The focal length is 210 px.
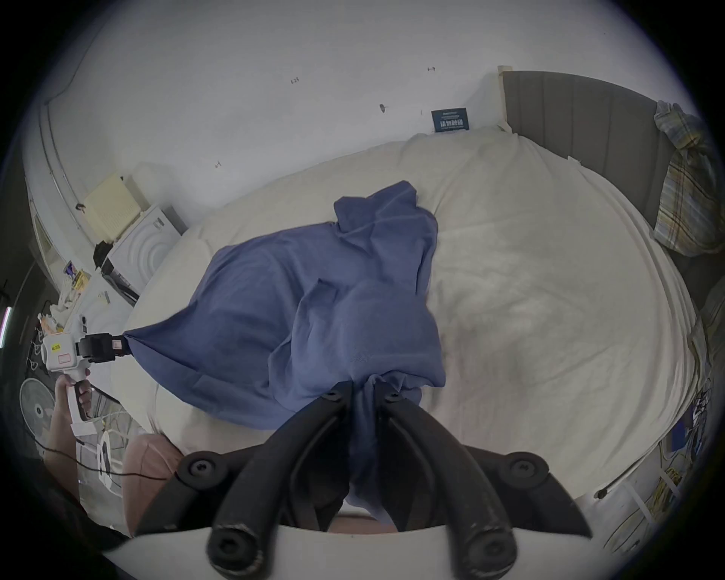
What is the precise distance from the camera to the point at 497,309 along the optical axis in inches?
8.97

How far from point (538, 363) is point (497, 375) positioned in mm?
51

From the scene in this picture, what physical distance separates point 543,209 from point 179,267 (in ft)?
3.851

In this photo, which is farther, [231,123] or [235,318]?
[231,123]

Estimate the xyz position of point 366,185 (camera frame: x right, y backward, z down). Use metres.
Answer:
(0.012, -0.540, -0.285)

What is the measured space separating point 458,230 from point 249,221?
67.1cm

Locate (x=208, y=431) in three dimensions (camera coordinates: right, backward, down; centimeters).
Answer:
(-24.7, -23.6, 22.6)

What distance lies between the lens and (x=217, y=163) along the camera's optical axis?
0.946 meters

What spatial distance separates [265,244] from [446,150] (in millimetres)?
626

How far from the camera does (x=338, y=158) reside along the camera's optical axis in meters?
0.870

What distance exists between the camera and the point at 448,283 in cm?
27.2

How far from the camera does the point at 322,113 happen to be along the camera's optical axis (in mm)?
779

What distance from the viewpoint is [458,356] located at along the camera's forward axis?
0.705 feet

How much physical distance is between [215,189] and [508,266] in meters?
1.550

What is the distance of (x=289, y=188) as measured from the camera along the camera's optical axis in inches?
29.93

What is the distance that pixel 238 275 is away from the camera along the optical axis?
43.5 centimetres

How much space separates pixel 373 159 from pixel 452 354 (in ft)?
2.382

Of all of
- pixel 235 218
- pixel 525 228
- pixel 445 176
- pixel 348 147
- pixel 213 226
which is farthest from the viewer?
pixel 348 147

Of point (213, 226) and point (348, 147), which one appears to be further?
point (348, 147)

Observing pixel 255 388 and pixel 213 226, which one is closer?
pixel 255 388

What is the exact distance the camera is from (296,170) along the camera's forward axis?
101.4cm

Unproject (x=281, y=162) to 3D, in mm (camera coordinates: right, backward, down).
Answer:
(-438, -974, -692)

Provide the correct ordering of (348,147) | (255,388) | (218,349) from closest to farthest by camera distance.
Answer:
(255,388), (218,349), (348,147)
